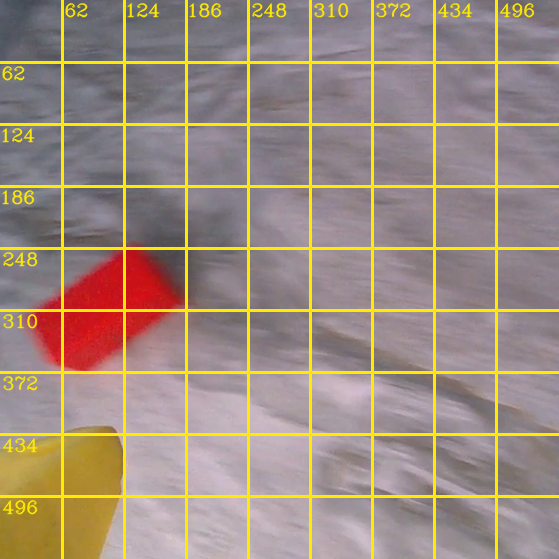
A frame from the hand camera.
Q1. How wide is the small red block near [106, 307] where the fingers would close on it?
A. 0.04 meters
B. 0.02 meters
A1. A.

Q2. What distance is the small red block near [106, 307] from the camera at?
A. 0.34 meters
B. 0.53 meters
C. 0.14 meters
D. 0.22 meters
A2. D.

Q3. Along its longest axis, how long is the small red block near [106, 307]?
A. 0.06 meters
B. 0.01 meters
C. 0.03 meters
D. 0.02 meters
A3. A.

